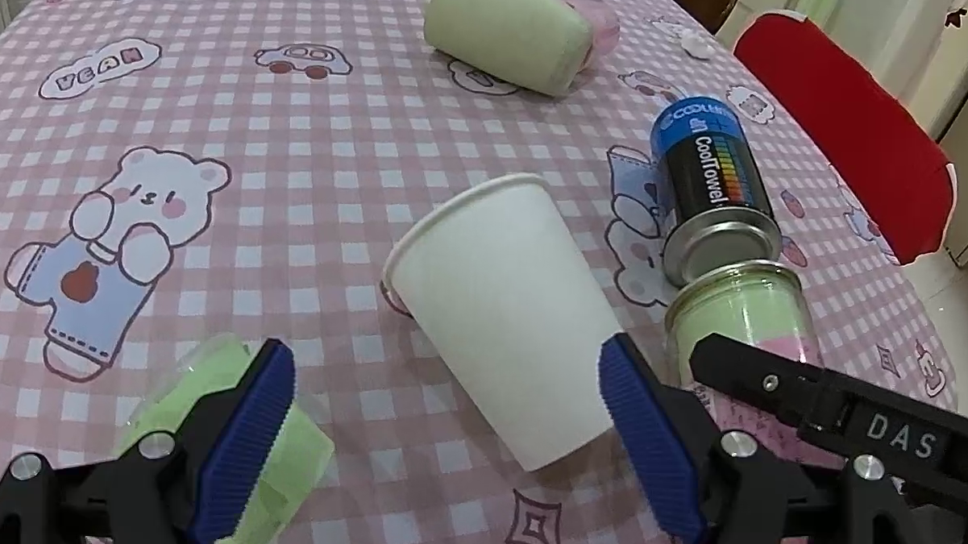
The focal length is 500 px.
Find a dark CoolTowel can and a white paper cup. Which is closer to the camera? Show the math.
Dark CoolTowel can: at (710, 182), depth ≈ 22.2 cm
White paper cup: at (505, 311), depth ≈ 15.0 cm
Compare the depths: 15.0 < 22.2
Closer to the camera: white paper cup
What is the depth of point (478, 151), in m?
0.292
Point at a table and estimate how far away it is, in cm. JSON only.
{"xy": [247, 126], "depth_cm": 26.8}
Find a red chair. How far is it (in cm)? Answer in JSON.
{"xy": [843, 126], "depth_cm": 54.5}
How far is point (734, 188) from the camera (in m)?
0.213
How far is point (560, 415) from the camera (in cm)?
13.9
